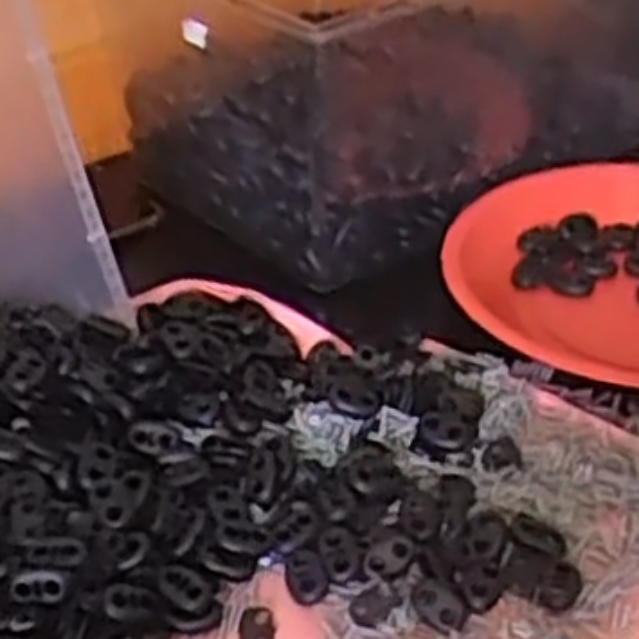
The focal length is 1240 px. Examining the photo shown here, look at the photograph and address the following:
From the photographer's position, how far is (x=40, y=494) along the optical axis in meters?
0.457

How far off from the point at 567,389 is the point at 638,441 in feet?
0.136

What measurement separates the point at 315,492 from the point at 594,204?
27.5cm

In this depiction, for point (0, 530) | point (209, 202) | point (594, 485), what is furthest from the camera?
point (209, 202)

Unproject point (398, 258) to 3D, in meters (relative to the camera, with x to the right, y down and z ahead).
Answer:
(0.040, -0.031, 0.638)

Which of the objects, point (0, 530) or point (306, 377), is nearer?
point (0, 530)

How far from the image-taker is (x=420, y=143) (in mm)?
640

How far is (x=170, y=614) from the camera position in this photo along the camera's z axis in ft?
1.410

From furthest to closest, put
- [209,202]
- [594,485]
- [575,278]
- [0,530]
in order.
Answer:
[209,202]
[575,278]
[594,485]
[0,530]

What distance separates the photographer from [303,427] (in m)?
0.501

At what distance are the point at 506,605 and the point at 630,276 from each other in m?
0.243

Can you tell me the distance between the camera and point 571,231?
65.1 centimetres

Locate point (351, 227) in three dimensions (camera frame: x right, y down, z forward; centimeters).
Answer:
(1.6, -4.5, 61.3)

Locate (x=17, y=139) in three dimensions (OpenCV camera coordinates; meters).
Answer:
(-0.133, -0.079, 0.552)

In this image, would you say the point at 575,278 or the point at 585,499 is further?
the point at 575,278

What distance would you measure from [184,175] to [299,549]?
314 millimetres

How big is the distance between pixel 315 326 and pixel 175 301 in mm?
66

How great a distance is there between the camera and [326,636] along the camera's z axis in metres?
0.429

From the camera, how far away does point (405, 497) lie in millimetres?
475

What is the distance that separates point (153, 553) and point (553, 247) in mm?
286

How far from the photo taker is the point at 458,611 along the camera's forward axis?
0.435 m

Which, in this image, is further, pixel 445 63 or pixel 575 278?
pixel 445 63

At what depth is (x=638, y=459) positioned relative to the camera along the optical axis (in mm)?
505
